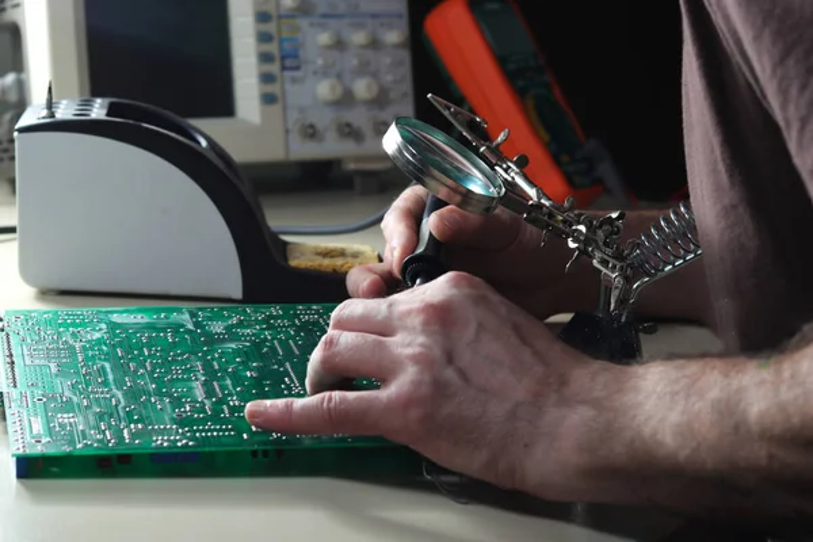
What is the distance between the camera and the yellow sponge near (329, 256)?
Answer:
around 113.5 cm
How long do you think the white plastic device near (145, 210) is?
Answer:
around 22.9 cm
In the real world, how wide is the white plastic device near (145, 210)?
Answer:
around 11.9 cm
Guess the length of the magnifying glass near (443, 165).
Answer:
around 6.3 cm
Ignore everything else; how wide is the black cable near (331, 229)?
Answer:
around 0.6 cm
